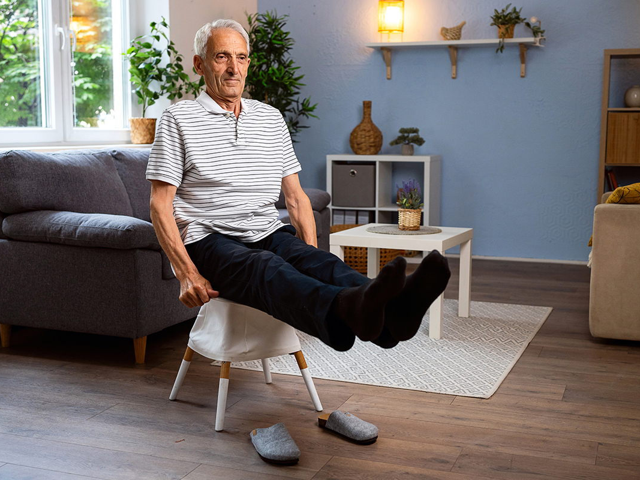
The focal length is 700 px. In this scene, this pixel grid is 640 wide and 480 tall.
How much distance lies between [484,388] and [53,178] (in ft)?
6.16

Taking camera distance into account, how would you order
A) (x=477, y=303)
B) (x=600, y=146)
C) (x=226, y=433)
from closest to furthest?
(x=226, y=433), (x=477, y=303), (x=600, y=146)

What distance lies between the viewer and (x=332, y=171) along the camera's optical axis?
16.4 feet

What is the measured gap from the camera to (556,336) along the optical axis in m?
3.04

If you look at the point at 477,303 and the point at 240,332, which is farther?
the point at 477,303

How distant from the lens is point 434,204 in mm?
4923

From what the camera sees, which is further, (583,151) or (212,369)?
(583,151)

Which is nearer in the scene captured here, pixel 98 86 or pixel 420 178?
pixel 98 86

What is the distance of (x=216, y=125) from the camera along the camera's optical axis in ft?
6.69

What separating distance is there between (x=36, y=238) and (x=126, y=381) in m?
0.70

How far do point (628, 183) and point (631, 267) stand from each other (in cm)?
204

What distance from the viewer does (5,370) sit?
8.40 feet

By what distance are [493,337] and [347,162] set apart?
7.62ft

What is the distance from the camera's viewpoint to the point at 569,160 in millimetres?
4777

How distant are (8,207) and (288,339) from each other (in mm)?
1388

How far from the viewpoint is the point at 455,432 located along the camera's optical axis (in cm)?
200

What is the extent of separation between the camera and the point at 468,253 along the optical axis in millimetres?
3290

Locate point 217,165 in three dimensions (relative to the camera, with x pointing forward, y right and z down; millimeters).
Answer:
(2012, -294, -212)

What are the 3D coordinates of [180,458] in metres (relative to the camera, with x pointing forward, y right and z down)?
(1.84, -0.36, 0.57)

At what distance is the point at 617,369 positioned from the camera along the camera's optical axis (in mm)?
2587

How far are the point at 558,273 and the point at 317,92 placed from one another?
223 cm

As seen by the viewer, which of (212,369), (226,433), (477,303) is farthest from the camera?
(477,303)

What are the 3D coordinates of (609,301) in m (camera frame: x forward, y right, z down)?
(2.85, 1.17, 0.25)
